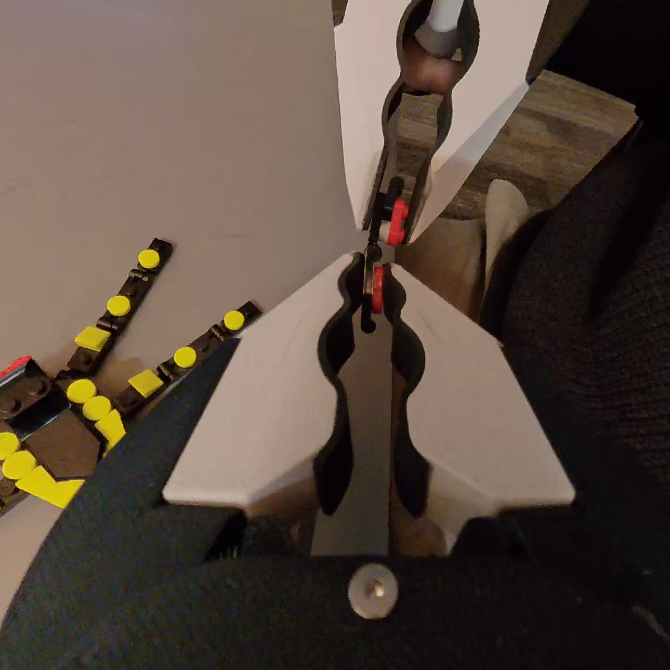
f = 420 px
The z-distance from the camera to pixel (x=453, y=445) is 72 mm.
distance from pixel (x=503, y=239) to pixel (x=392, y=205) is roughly 176 mm
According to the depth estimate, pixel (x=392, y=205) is 135 mm from the camera.
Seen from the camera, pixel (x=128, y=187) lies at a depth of 209 mm.
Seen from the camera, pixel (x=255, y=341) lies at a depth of 99 mm.
